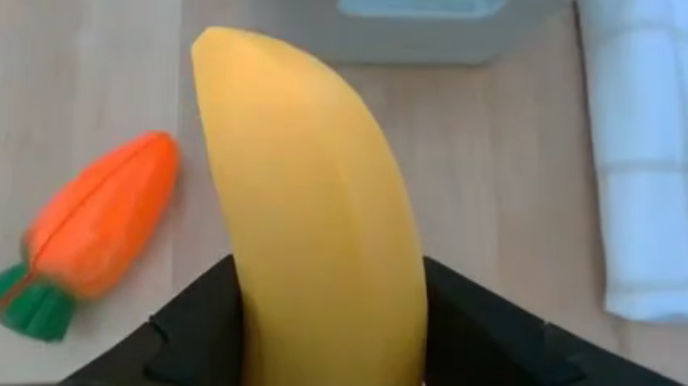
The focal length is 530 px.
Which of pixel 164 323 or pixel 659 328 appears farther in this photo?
pixel 659 328

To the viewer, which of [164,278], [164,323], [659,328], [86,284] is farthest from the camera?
[659,328]

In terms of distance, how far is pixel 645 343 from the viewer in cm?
23.2

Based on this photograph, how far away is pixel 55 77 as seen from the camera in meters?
0.224

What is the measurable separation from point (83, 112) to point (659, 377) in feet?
0.742

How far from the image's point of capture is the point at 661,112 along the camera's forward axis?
0.233 m

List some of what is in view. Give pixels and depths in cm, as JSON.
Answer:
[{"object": "orange carrot", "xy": [90, 227], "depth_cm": 18.3}, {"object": "yellow banana", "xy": [309, 174], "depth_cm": 8.1}]

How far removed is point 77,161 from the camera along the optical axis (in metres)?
0.218

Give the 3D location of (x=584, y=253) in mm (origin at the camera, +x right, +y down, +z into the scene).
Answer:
(102, 26, 236)

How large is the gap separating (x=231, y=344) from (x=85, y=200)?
13.3 centimetres

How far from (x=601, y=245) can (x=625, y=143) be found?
0.044 metres

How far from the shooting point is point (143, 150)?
0.648 feet

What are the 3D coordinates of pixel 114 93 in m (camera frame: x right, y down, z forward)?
(-0.103, -0.045, 0.226)

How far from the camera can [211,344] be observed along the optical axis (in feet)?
0.224

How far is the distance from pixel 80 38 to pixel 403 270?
21.2 centimetres

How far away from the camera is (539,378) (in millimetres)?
64

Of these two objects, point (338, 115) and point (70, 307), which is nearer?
point (338, 115)

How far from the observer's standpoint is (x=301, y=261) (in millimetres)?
81
